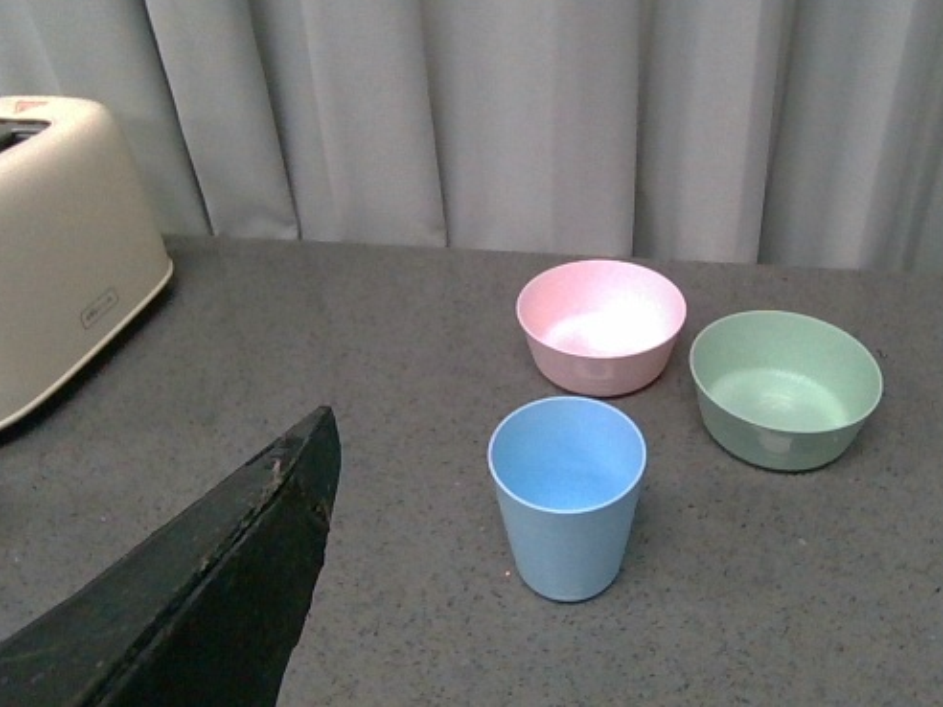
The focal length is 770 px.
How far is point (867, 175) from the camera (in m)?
0.640
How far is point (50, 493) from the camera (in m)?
0.455
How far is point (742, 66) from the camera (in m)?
0.592
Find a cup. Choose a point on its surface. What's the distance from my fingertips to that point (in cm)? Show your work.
Where the fingertips would meet: pixel (634, 427), depth ≈ 10.0 cm
Cup: pixel (566, 456), depth ≈ 41.4 cm
Ahead = object depth - fingertip depth = 41.4 - 10.0 = 31.4 cm
Right of the fingertips ≈ -1.2 cm
Down from the fingertips ≈ 8.7 cm
Distance = √(ahead² + right² + down²) = √(31.4² + (-1.2)² + 8.7²) = 32.6 cm
